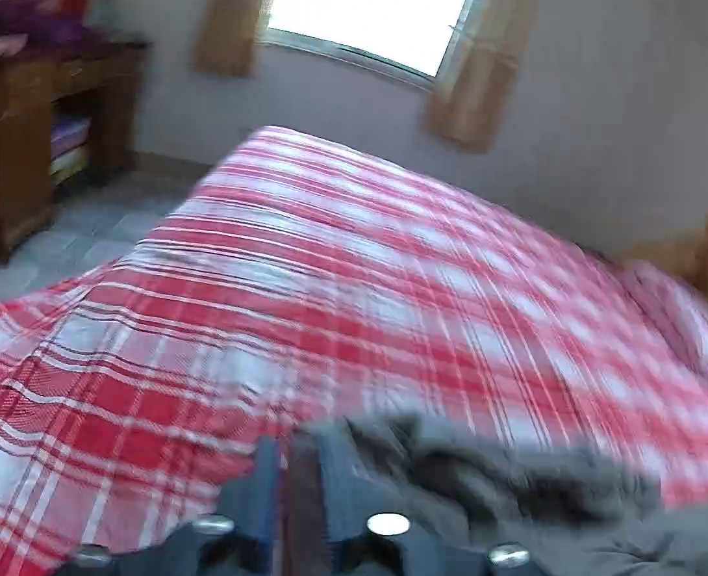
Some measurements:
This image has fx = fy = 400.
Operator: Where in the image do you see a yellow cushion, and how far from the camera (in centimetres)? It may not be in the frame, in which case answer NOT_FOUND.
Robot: NOT_FOUND
